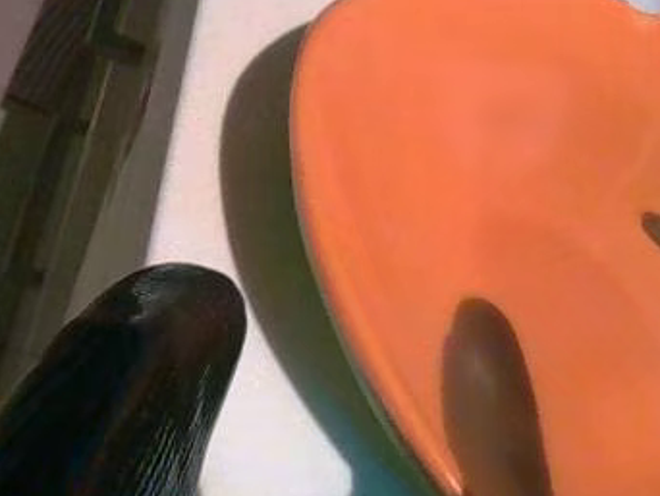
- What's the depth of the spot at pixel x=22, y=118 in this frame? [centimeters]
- 108.8 centimetres
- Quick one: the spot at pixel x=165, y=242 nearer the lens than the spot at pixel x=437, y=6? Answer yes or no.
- yes
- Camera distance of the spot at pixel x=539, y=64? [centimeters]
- 20.0 centimetres
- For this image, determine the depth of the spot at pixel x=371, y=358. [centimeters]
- 11.4 centimetres
